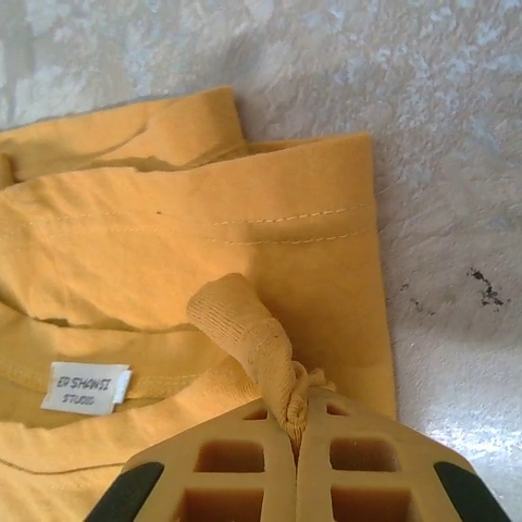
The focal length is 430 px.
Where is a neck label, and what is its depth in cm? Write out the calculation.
Position in the image: (84, 388)
Endpoints: (85, 413), (87, 363)
Span in the image = √((87 - 85)² + (413 - 363)²) = 50 px
Real span ≈ 1.6 cm
Distance = focal length × real span / span in the image = 430 × 1.6 / 50 = 13.8 cm
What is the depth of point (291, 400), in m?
0.085
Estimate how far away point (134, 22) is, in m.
0.129
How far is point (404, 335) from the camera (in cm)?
11.2
